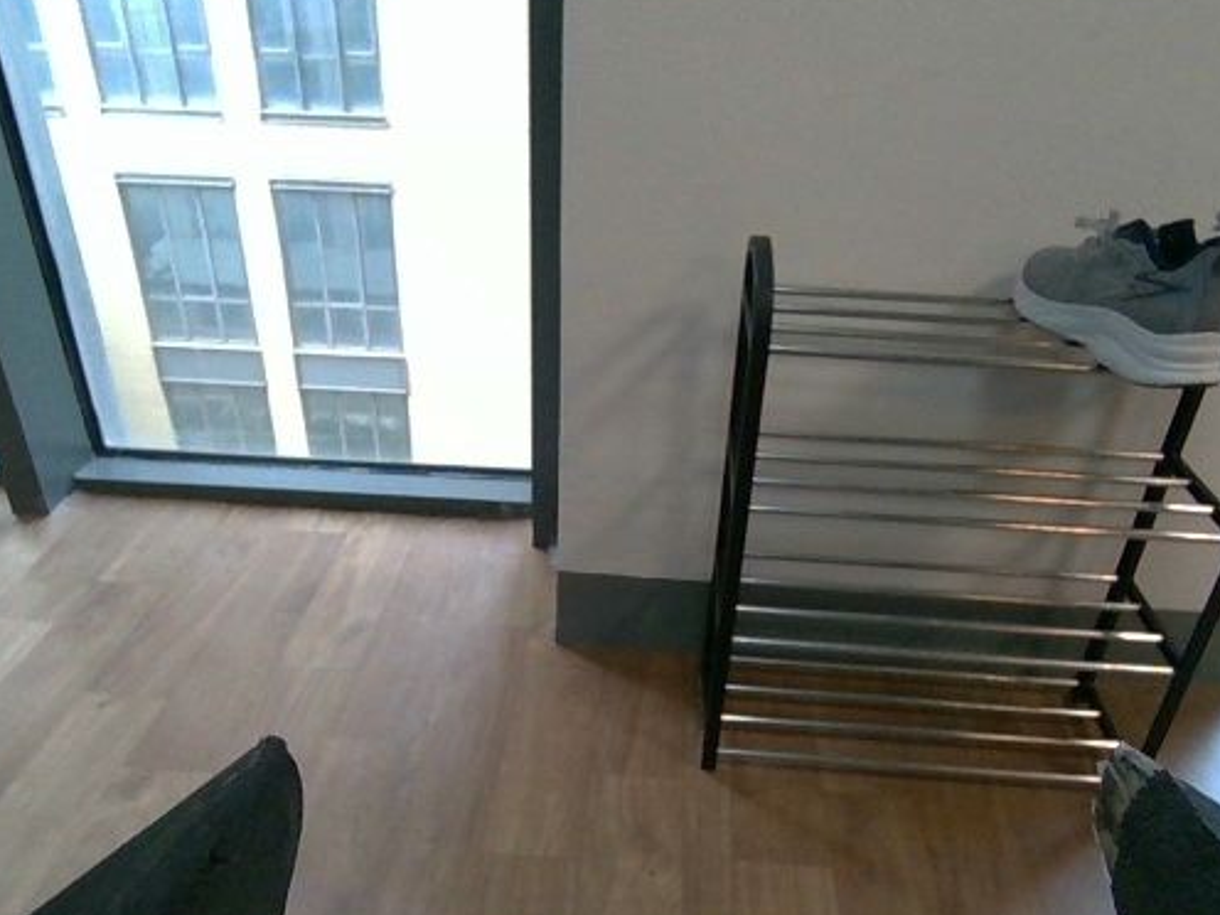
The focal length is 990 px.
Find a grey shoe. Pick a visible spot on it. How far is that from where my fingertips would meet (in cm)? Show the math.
Where the fingertips would meet: at (688, 775), depth ≈ 10.2 cm
Grey shoe: at (1140, 293), depth ≈ 70.4 cm
Ahead = object depth − fingertip depth = 70.4 − 10.2 = 60.2 cm
Right of the fingertips ≈ 38.0 cm
Down from the fingertips ≈ -21.9 cm
Straight-line distance = √(ahead² + right² + down²) = √(60.2² + 38.0² + (-21.9)²) = 74.5 cm
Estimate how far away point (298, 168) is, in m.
1.390
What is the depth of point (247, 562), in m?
1.330
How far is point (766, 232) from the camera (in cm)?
93.6
